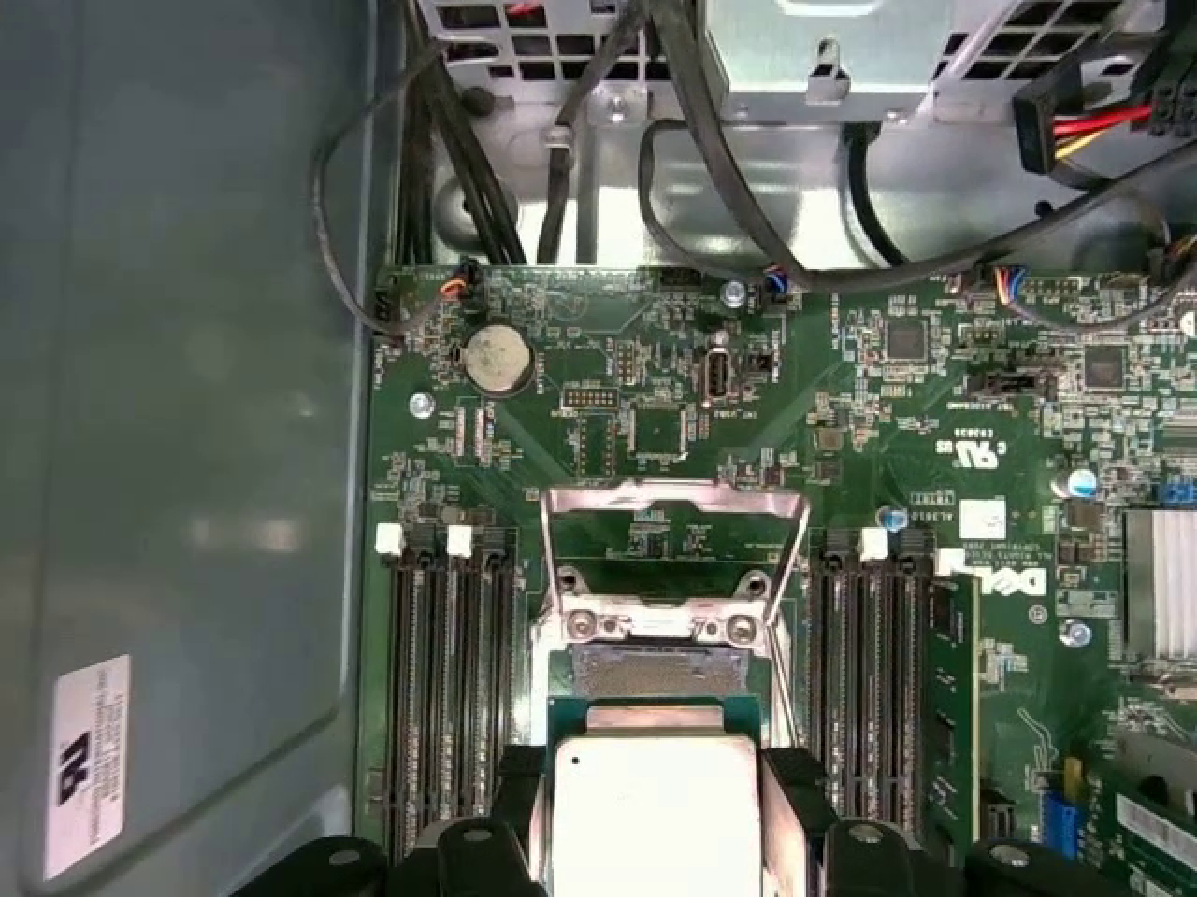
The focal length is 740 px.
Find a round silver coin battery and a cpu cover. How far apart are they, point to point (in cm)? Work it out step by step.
Round silver coin battery: pixel (496, 354), depth ≈ 22.1 cm
Cpu cover: pixel (674, 496), depth ≈ 21.7 cm
Gap in the image plane ≈ 6.7 cm
Depth gap = 22.1 - 21.7 = 0.4 cm
Total distance = sqrt(gap in the image plane^2 + depth gap^2) = sqrt(6.7^2 + 0.4^2) = 6.7 cm
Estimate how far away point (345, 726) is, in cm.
21.8
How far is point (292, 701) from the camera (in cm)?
18.5
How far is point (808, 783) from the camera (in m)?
0.128
